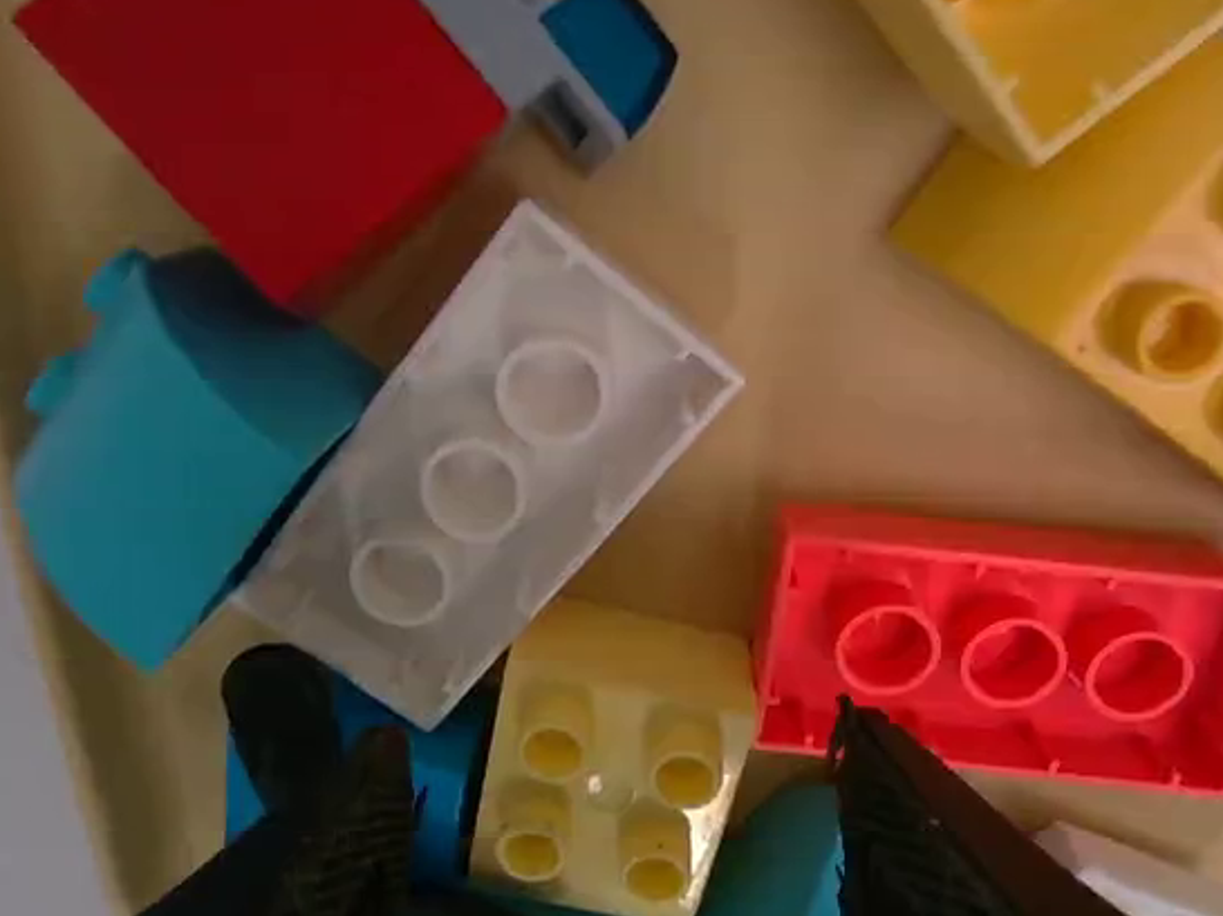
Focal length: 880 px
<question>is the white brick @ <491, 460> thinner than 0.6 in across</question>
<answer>no</answer>
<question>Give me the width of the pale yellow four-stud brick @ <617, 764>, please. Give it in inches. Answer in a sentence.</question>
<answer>The physical width of the pale yellow four-stud brick @ <617, 764> comes out to 1.3 in.</answer>
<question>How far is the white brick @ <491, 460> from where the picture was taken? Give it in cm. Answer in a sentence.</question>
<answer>The camera is separated from the white brick @ <491, 460> by 10.7 cm.</answer>
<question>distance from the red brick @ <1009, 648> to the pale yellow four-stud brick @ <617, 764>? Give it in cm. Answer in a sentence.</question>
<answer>As the crow flies, the red brick @ <1009, 648> to the pale yellow four-stud brick @ <617, 764> is 5.4 cm.</answer>
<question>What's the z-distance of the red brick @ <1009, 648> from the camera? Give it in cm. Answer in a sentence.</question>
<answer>The red brick @ <1009, 648> is at a depth of 11.6 cm.</answer>
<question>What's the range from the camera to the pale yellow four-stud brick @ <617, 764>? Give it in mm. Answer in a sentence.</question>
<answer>The pale yellow four-stud brick @ <617, 764> is at a depth of 114 mm.</answer>
